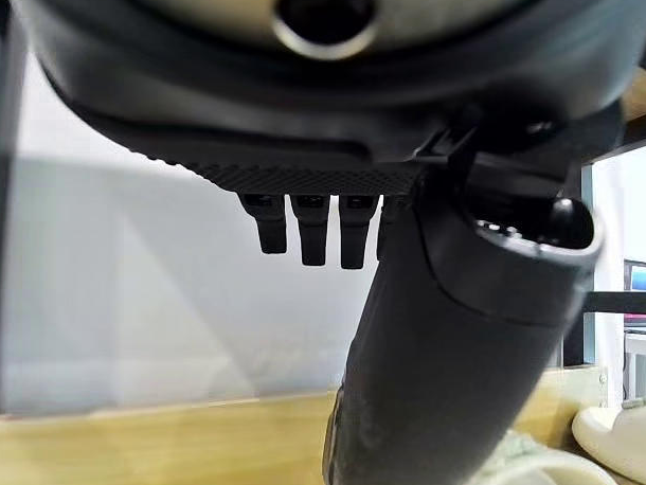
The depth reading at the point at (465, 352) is 6.6 cm.
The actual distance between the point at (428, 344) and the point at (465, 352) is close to 0.8 cm.
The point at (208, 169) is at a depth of 7.9 cm.
